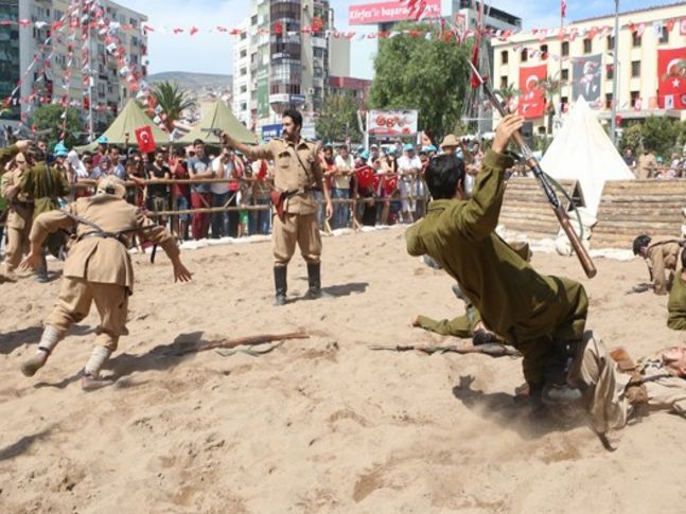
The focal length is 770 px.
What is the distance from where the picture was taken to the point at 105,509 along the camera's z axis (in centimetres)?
336

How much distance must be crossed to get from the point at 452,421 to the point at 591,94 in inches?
1341

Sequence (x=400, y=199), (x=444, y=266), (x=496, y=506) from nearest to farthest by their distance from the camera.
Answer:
(x=496, y=506) → (x=444, y=266) → (x=400, y=199)

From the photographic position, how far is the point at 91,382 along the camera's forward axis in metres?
5.02

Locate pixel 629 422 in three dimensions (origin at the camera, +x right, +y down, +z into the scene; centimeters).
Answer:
(146, 85, 399)

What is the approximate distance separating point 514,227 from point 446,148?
9.21 feet

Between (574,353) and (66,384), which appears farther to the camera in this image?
(66,384)

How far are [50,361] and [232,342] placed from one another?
4.56ft

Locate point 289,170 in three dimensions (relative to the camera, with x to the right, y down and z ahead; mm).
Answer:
(-510, -836, 7412)

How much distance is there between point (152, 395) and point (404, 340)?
198cm

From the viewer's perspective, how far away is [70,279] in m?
5.10

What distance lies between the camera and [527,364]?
412 cm

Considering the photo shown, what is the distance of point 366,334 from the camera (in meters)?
6.13

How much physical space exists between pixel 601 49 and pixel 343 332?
6824 cm

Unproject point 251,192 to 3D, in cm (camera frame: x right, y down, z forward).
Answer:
(-157, -111, 1324)

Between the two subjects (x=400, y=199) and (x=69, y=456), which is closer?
(x=69, y=456)

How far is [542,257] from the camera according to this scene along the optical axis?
10714mm

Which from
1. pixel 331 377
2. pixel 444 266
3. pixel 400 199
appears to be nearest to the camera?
pixel 444 266

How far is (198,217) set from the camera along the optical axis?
12.6 metres

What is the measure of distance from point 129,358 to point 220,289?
8.65 feet

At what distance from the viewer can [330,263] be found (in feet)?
33.4

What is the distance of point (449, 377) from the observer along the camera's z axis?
16.2 ft

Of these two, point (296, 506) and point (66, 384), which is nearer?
point (296, 506)
